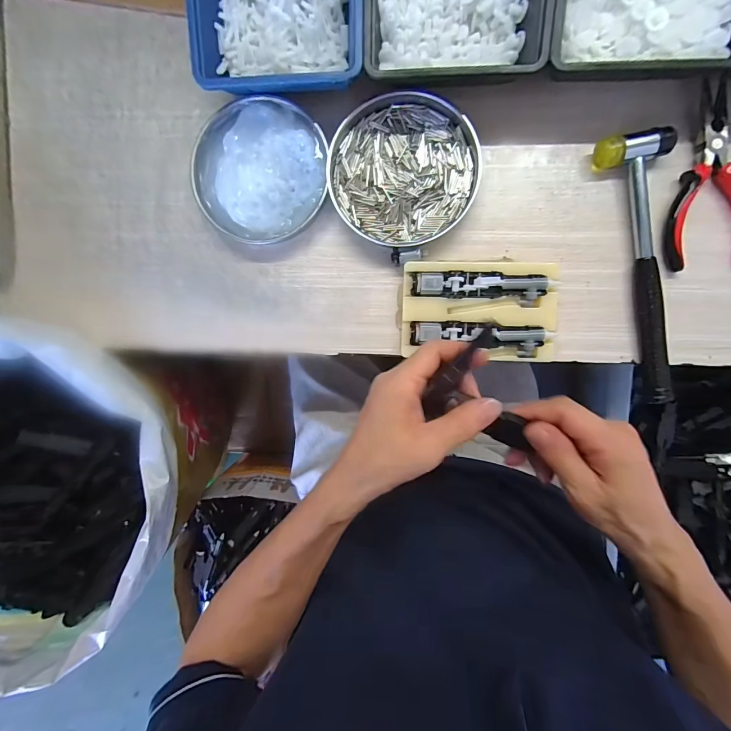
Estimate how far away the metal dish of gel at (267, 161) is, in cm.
34.1
